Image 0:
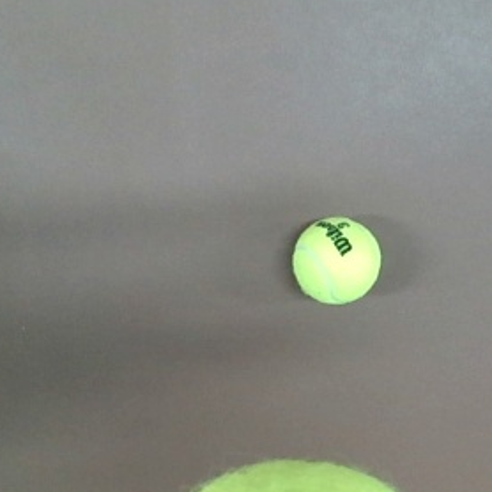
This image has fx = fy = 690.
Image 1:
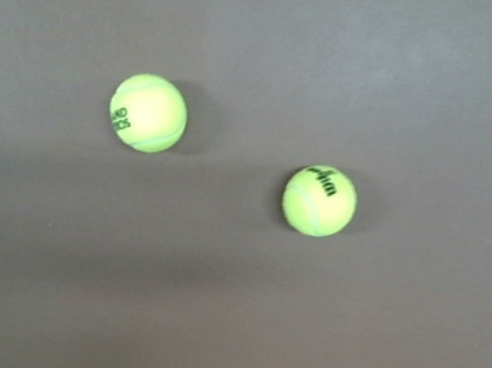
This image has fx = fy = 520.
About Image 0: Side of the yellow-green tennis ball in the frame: right.
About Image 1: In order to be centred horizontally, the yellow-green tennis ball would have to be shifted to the right.
